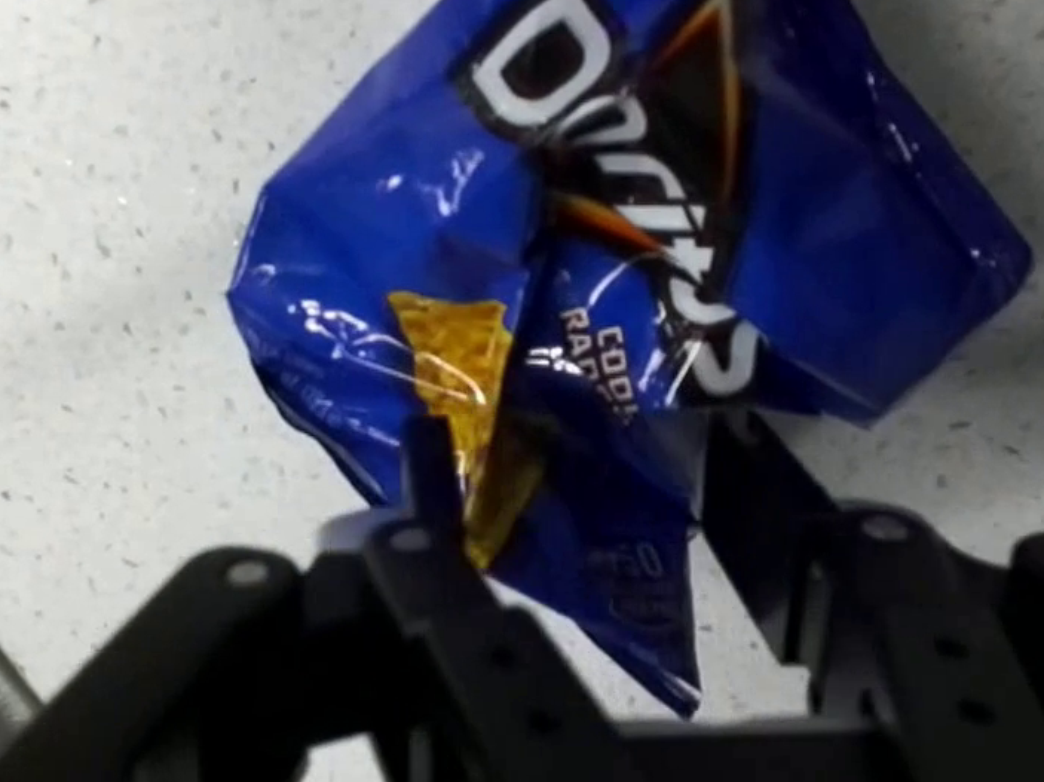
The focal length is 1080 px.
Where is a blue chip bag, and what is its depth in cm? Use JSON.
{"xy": [630, 217], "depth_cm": 17.2}
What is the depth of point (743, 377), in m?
0.173
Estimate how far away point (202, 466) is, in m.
0.271
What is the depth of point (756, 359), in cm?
17.2
